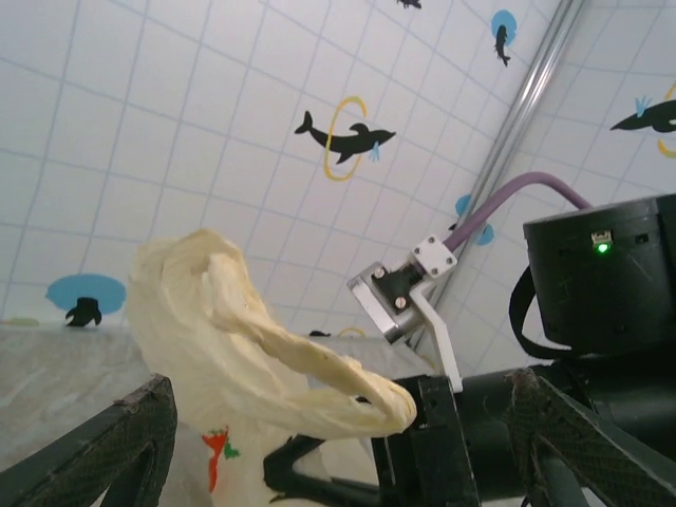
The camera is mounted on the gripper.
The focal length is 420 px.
The spot at pixel x=251, y=429 lies at roughly 22.7 cm from the camera.
The depth of the spot at pixel x=216, y=418 is 22.5 cm.
From the spot at pixel x=251, y=429 to the spot at pixel x=216, y=418 it is 2.0 cm.
As far as I can tell, the spot at pixel x=399, y=245 is 79.9 cm from the camera.
Looking through the camera, the spot at pixel x=518, y=19 is about 72.0 cm away.
The image puts the spot at pixel x=560, y=217 at a depth of 18.2 cm.
The spot at pixel x=592, y=144 is at a depth of 70.4 cm.
Relative to the camera, the spot at pixel x=143, y=423 sits at a depth of 8.0 cm.
